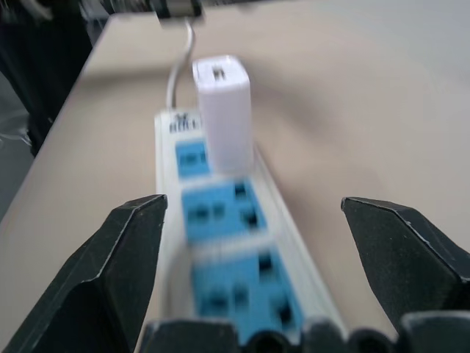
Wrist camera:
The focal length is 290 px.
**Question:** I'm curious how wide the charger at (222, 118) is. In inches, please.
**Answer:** 1.0

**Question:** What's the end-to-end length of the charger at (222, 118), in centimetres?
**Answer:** 5.9

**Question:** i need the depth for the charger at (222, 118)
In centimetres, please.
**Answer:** 13.4

